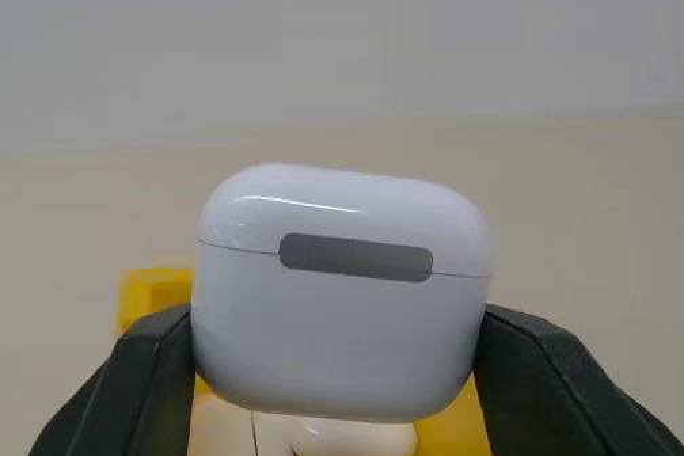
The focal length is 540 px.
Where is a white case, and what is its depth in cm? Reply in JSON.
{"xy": [341, 289], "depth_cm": 8.5}
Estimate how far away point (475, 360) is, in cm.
9.5
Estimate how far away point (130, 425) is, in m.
0.063
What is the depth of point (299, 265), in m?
0.084
